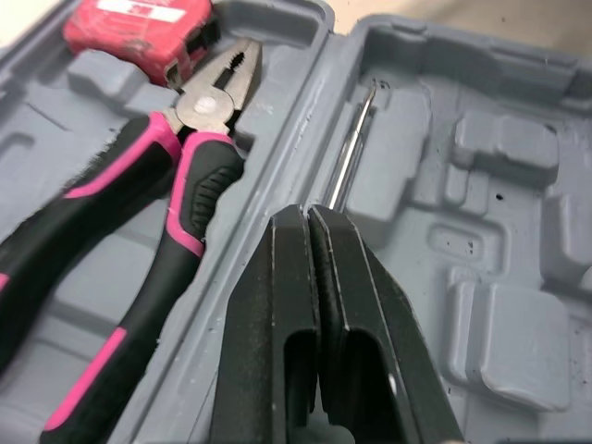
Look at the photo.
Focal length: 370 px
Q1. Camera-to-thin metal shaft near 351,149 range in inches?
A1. 5.0 inches

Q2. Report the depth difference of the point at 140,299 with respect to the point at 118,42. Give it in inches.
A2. -1.7 inches

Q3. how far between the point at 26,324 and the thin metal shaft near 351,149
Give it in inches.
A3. 4.6 inches

